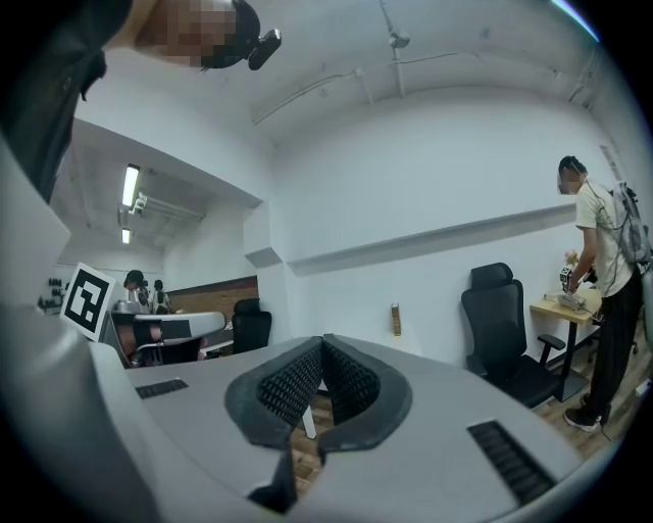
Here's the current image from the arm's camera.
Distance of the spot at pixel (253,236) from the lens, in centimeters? 145.6 centimeters from the camera.
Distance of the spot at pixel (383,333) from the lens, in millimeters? Estimated at 1178 millimeters.
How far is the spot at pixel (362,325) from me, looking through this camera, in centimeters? About 125.6 centimeters from the camera.
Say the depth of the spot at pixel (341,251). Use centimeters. Depth: 129.1 centimeters.
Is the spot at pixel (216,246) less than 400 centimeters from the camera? Yes
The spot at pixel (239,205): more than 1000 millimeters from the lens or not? Yes
